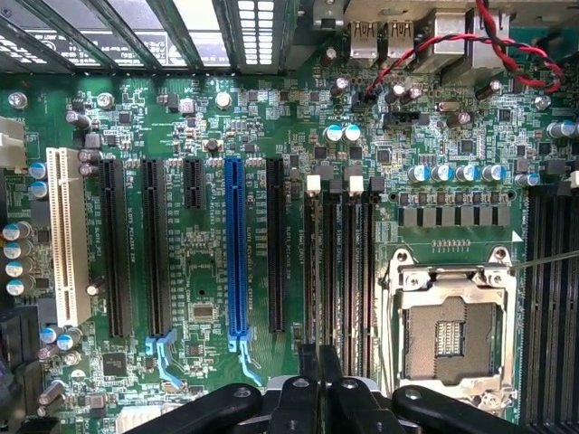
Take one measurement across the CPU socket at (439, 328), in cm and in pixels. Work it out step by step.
Physical size ≈ 7.7 cm
Opposite edges: (383, 328), (515, 330)
Size in the image = sqrt((515 - 383)^2 + (330 - 328)^2) = 132 px
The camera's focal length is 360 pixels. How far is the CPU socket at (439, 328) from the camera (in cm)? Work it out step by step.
Depth = focal length * physical size / size in the image = 360 * 7.7 / 132 = 21.0 cm
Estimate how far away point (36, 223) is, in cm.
17.8
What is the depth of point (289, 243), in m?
0.188
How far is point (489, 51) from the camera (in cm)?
15.8
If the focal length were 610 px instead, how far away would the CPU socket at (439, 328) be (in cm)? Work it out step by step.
Depth = focal length * physical size / size in the image = 610 * 7.7 / 132 = 35.6 cm
